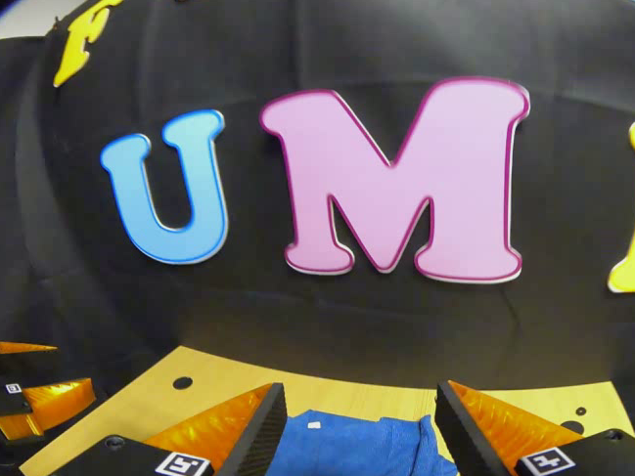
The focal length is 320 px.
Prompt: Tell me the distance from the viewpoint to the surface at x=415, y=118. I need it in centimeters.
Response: About 35.0 centimeters

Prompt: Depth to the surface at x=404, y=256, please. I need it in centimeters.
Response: About 42.7 centimeters

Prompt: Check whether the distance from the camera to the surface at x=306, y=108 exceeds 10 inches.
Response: Yep

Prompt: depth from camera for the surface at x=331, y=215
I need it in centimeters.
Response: About 44.2 centimeters

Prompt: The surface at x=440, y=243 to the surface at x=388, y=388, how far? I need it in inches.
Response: About 15.1 inches

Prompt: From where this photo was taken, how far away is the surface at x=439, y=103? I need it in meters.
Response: About 0.330 meters

